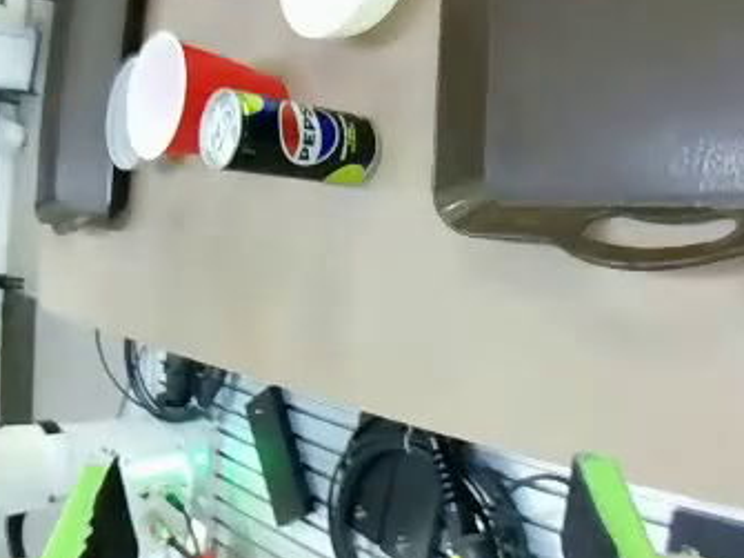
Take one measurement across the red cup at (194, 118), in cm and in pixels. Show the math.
Real span ≈ 8.5 cm
Endpoints: (179, 157), (220, 56)
Span in the image = √((220 − 179)² + (157 − 56)²) = 109 px
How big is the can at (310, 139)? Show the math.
Real span ≈ 12.4 cm
Endpoints: (200, 125), (379, 149)
Span in the image = √((379 − 200)² + (149 − 125)²) = 181 px
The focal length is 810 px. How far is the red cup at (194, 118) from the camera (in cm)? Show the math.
Depth = focal length × real span / span in the image = 810 × 8.5 / 109 = 63.2 cm
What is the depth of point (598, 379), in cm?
41.2
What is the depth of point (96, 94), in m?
0.95
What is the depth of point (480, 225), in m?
0.45
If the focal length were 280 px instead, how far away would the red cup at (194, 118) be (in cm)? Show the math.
Depth = focal length × real span / span in the image = 280 × 8.5 / 109 = 21.8 cm
